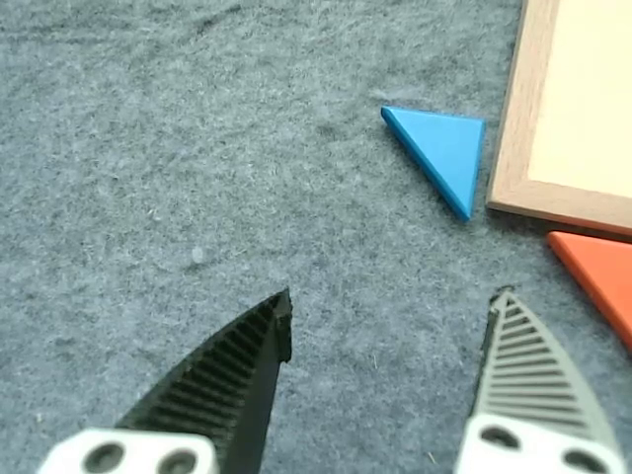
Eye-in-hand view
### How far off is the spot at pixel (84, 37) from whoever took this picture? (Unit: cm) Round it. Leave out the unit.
18

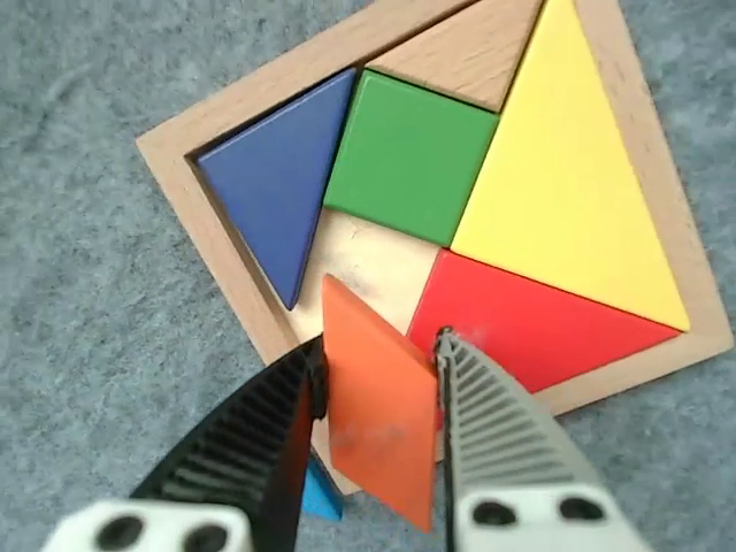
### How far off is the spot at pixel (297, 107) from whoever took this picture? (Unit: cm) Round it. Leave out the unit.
13

